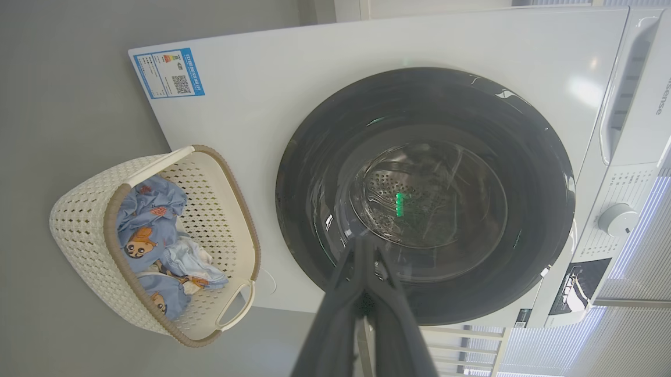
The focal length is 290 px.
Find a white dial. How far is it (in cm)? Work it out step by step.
Location: (617, 218)
Edge pixels: (607, 233), (629, 206)
Apparent span = √((629 − 607)² + (233 − 206)²) = 35 px
True span ≈ 5.2 cm
Distance from the camera = focal length × true span / apparent span = 290 × 5.2 / 35 = 43.1 cm
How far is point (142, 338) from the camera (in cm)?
46.8
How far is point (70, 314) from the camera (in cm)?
36.1
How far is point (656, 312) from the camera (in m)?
1.408
